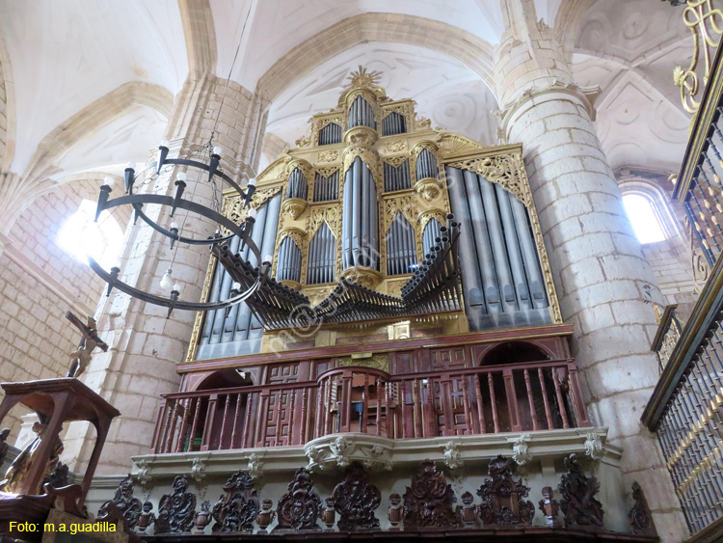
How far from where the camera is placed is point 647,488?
5449mm

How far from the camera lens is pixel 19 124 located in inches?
492

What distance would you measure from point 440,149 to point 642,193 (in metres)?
8.91

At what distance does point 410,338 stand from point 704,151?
402 cm

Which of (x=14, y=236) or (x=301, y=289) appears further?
(x=14, y=236)

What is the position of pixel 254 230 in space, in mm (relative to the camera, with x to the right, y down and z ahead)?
(-1719, -647, 8766)

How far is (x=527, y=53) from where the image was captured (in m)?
10.0

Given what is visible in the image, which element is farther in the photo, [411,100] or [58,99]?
[58,99]

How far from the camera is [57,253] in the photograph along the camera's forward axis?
48.0ft

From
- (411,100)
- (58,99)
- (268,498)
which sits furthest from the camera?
(58,99)

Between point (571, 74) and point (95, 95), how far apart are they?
429 inches

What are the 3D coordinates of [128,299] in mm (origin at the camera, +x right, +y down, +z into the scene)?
(-3427, 412, 8070)

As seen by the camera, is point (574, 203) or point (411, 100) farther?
point (411, 100)

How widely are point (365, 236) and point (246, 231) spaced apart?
105 inches

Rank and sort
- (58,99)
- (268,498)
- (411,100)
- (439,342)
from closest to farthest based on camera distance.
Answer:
(268,498), (439,342), (411,100), (58,99)

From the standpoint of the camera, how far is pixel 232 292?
7.52 metres

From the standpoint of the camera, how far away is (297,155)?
31.9 feet

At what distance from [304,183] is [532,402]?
17.1 feet

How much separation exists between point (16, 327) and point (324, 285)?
917 cm

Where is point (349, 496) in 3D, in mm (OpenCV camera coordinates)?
(-113, 2100, 5125)

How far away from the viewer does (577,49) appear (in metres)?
12.3

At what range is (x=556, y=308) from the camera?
6.63 m

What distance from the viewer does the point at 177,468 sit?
5.70 m
